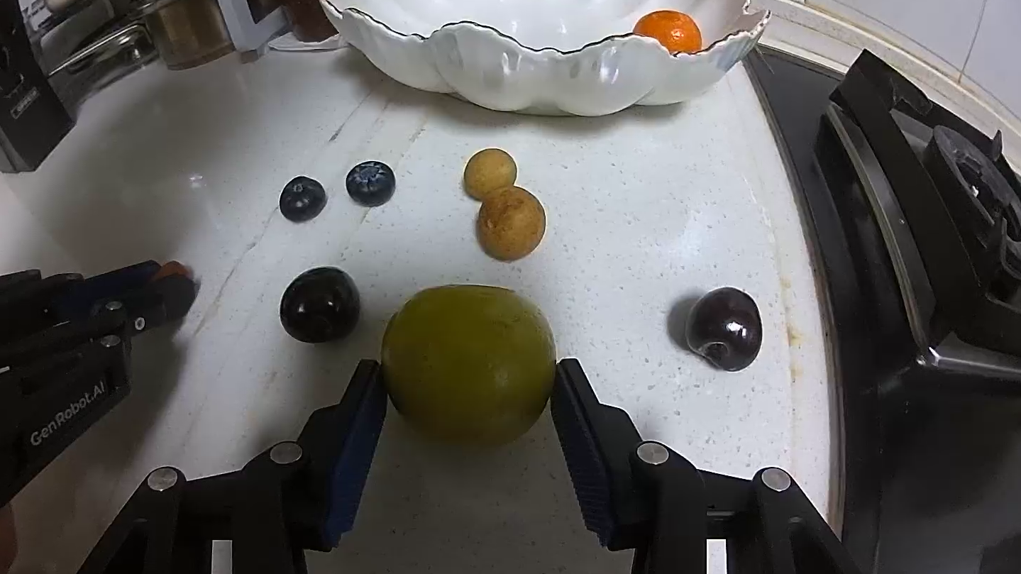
Prompt: Quick check: width of the large green fruit?
1) 4cm 2) 34cm 3) 17cm 4) 9cm
Response: 1) 4cm

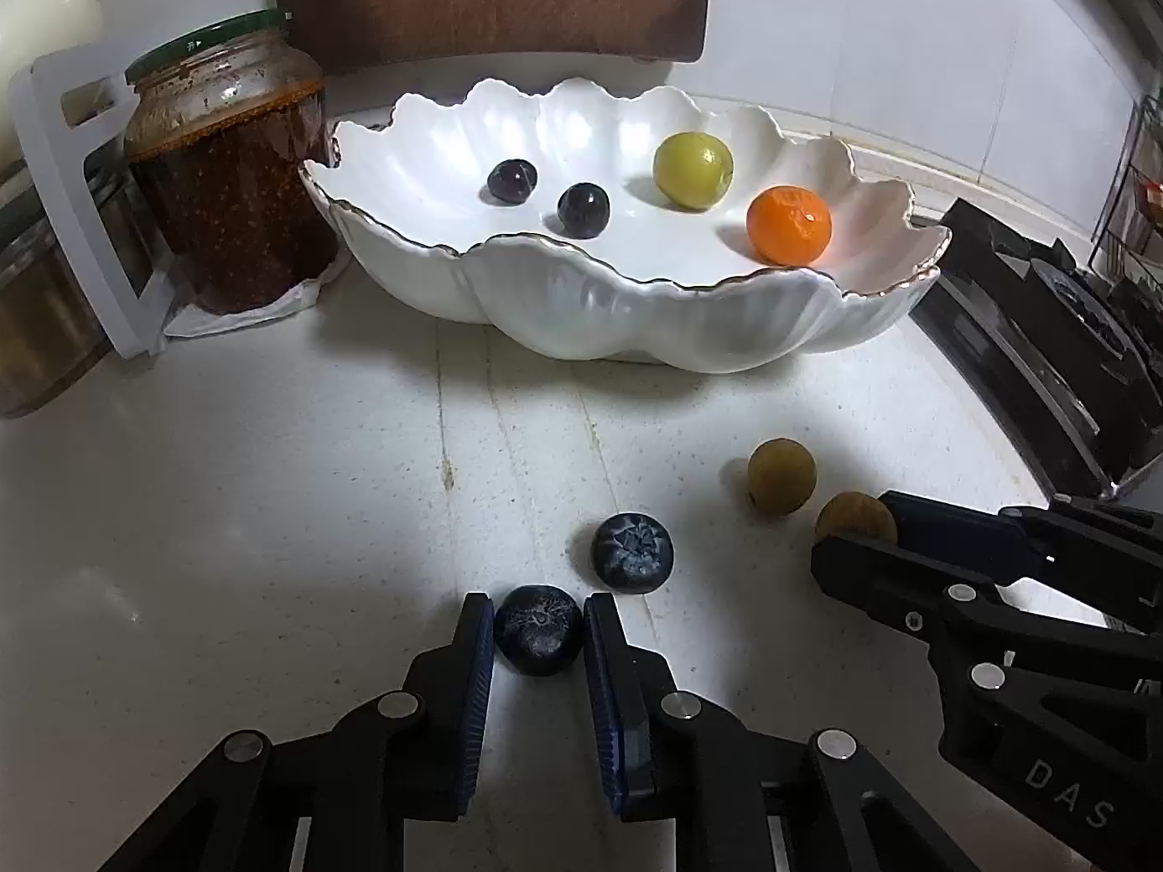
Prompt: Quick check: width of the dark blueberry seen at column 634, row 549? Roughly is fine.
Response: 2cm.

